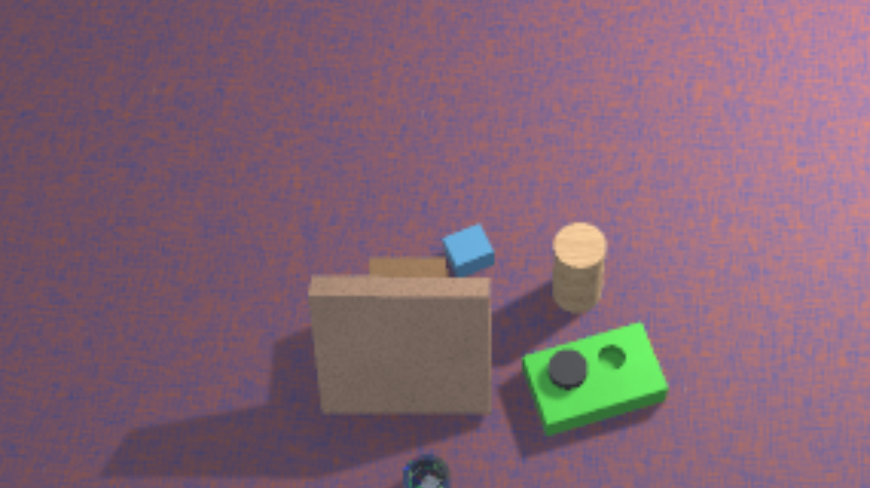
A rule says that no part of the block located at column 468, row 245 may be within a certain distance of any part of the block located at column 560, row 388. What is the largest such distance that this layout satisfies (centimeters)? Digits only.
9
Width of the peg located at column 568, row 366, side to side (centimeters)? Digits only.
3
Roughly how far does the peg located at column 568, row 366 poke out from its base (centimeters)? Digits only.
1
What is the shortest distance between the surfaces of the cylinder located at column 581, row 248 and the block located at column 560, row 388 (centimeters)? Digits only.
3
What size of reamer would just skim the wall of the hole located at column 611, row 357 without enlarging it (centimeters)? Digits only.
2
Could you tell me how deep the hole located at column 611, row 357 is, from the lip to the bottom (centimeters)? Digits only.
1
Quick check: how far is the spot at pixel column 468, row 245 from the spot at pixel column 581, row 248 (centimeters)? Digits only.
10
